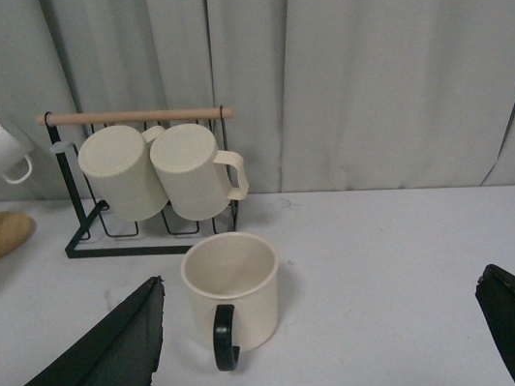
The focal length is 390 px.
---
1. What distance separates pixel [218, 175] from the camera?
approximately 17.5 in
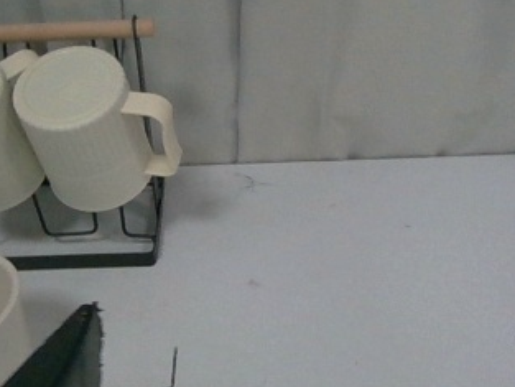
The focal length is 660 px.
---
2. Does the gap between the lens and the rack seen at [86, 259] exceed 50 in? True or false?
false
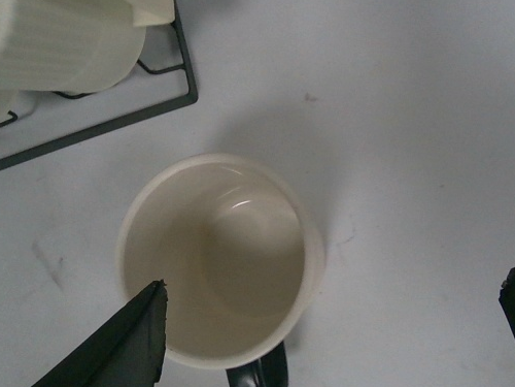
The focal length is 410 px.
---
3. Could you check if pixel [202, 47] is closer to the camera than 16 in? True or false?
true
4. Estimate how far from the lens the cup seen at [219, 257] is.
approximately 10.6 in
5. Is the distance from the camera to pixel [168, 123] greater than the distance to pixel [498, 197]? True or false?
true
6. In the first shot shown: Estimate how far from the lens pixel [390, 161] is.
approximately 23.4 in
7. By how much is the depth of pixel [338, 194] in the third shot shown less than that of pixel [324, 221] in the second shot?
12.0 in
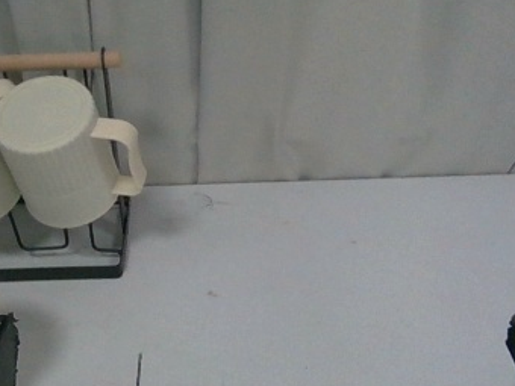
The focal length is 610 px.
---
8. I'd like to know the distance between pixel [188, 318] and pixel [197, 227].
approximately 4.8 in
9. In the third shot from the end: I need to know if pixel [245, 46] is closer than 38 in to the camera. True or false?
true
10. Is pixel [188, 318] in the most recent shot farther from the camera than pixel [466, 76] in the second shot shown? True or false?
false
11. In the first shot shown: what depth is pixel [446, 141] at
approximately 22.3 in
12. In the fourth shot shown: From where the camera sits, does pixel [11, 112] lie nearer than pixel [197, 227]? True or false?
true
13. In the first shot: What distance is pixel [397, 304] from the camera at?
approximately 16.7 in
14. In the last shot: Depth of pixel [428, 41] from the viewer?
approximately 22.0 in
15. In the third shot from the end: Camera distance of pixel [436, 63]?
approximately 22.6 in
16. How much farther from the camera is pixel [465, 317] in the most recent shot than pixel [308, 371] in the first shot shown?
4.8 in
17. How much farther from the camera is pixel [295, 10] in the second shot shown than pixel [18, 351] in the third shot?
9.3 in
